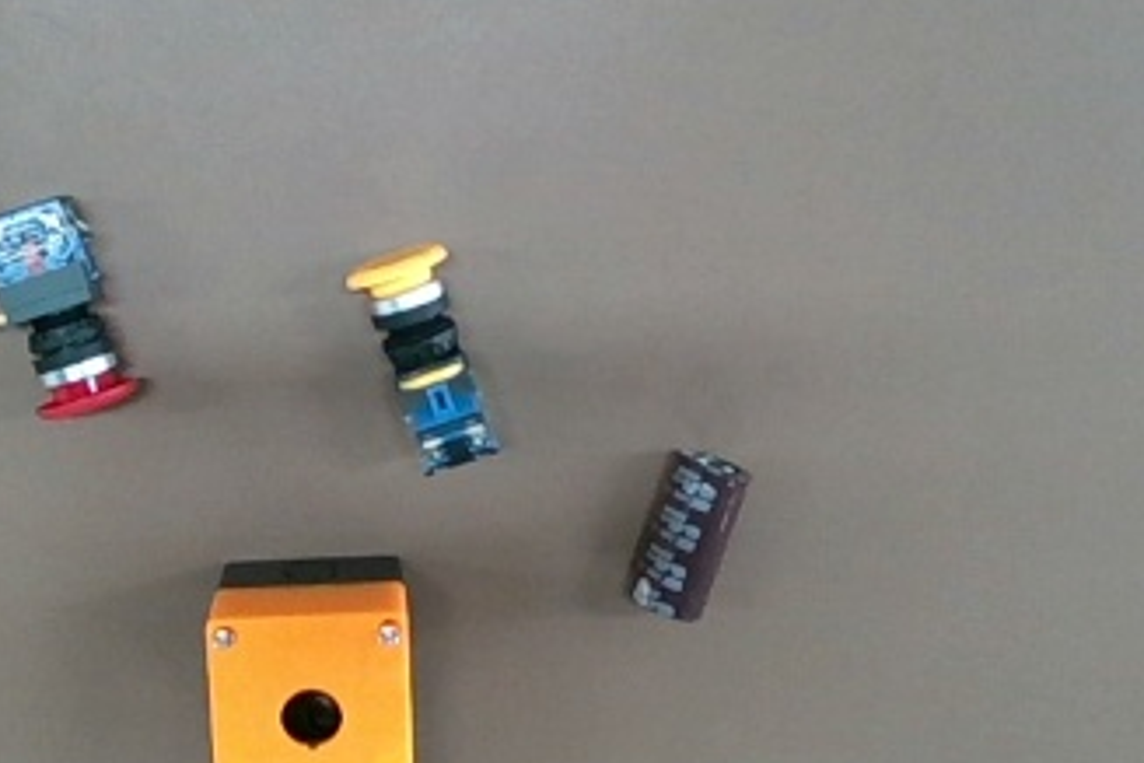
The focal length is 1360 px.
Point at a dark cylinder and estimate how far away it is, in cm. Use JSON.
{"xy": [690, 530], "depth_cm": 52.0}
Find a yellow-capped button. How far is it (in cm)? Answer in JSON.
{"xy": [428, 365], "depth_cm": 49.7}
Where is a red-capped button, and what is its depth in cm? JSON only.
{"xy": [54, 320], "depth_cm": 49.3}
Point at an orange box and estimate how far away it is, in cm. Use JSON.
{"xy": [309, 694], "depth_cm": 50.6}
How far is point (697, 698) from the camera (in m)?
0.562
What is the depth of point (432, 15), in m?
0.501
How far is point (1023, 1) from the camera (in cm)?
51.2
